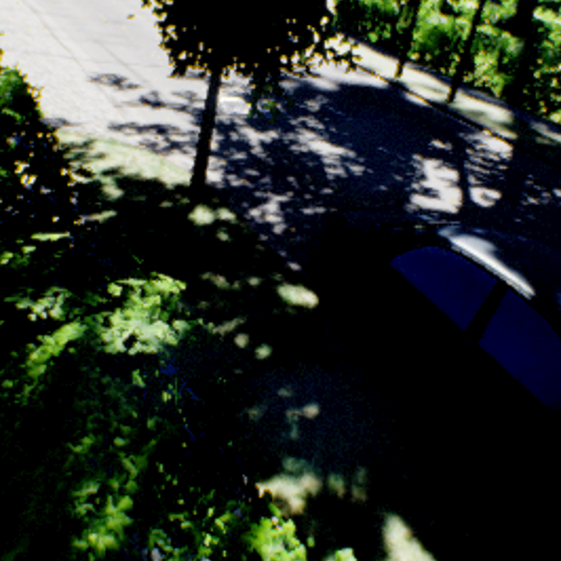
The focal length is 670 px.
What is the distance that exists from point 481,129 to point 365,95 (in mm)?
3045

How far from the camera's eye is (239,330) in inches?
263

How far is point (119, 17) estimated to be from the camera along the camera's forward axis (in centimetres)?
1950

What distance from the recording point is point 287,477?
16.8 feet

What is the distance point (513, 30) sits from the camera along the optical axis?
75.9ft

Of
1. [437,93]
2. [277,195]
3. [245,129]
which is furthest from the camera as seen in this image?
[437,93]

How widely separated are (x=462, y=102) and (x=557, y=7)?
148 ft

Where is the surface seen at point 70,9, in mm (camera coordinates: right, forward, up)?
(-6090, 19105, 7919)

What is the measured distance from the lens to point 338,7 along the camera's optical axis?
1022 inches

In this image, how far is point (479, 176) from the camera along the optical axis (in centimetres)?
1319

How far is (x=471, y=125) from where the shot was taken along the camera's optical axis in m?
16.9

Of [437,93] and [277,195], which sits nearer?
[277,195]

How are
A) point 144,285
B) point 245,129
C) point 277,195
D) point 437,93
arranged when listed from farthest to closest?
point 437,93
point 245,129
point 277,195
point 144,285

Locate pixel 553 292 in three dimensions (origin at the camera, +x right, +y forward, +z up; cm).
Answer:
(208, 518, -7)

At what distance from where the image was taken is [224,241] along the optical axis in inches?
325

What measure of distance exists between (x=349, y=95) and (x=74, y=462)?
1521 centimetres

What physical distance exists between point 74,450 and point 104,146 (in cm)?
809

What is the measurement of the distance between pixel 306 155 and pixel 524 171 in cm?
510

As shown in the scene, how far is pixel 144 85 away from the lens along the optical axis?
1379 centimetres

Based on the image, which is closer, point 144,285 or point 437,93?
point 144,285

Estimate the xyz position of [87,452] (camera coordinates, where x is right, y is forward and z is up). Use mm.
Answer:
(-782, 2763, -685)

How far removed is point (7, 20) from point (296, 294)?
12.9 meters
